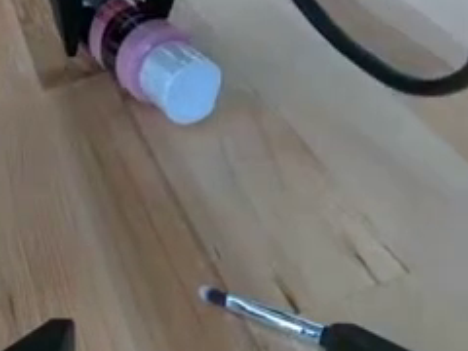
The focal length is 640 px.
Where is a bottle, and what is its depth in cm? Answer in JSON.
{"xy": [139, 47], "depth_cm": 25.1}
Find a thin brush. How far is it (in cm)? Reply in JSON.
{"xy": [287, 322], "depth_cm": 18.7}
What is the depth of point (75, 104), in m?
0.285
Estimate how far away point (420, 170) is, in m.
0.220
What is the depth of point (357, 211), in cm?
21.2
